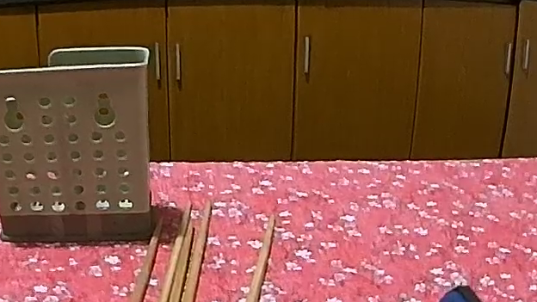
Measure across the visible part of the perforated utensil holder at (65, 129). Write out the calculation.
True size ≈ 15.5 cm
Edge pixels: (59, 50), (63, 240)
Apparent size = √((63 − 59)² + (240 − 50)²) = 190 px
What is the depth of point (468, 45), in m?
1.59
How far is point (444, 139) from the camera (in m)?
1.70
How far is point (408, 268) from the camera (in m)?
0.38
